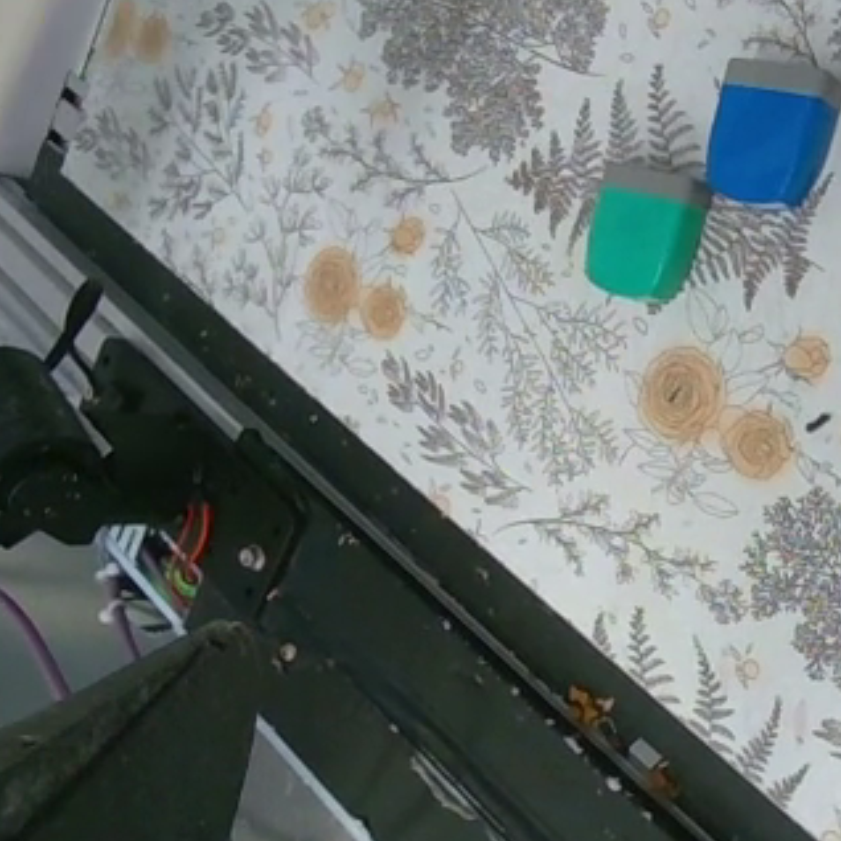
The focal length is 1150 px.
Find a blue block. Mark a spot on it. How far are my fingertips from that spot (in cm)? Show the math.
Where the fingertips would meet: at (578, 643), depth ~ 14.9 cm
Blue block: at (781, 99), depth ~ 42.9 cm
Forward = object depth - fingertip depth = 42.9 - 14.9 = 28.0 cm
Right of the fingertips ~ 7.5 cm
Down from the fingertips ~ -17.0 cm
Straight-line distance = sqrt(forward**2 + right**2 + down**2) = sqrt(28.0**2 + 7.5**2 + (-17.0)**2) = 33.6 cm
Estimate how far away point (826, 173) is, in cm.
44.2
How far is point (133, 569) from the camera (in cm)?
68.4
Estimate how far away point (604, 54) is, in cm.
49.9
